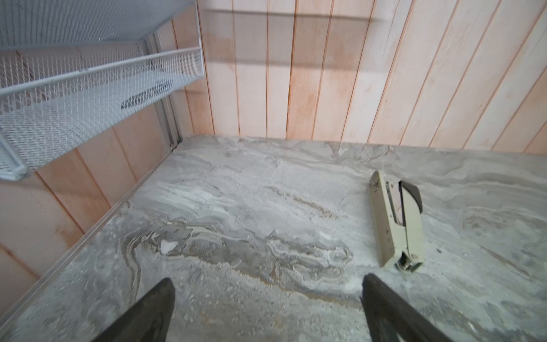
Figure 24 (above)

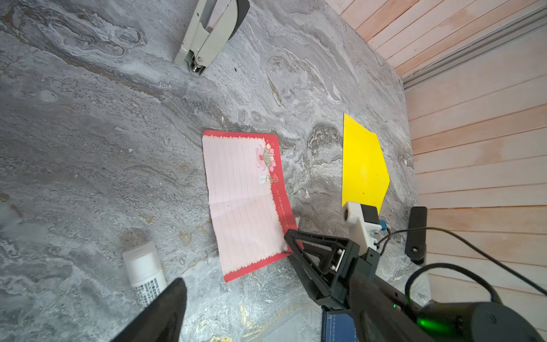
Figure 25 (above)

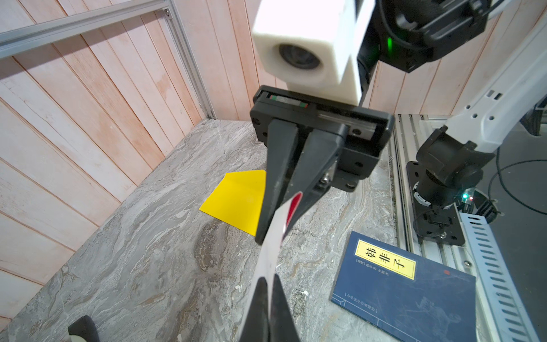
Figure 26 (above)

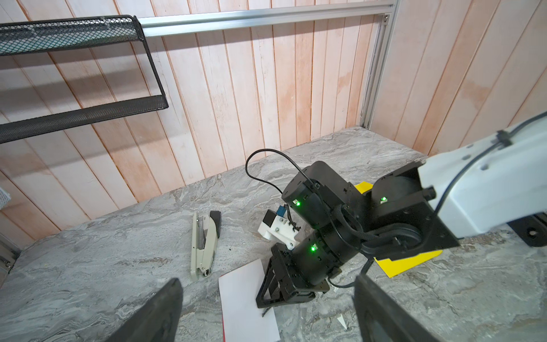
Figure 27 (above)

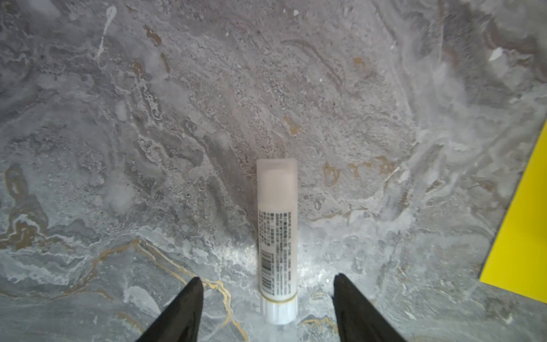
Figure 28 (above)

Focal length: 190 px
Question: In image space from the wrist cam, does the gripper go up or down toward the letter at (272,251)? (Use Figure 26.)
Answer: Up

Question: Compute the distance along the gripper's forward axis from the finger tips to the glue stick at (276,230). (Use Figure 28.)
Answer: Approximately 1.0 inches

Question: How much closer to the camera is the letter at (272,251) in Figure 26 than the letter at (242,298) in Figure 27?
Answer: 9.3 inches

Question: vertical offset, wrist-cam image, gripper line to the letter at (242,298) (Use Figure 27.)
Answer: Down 9.5 inches

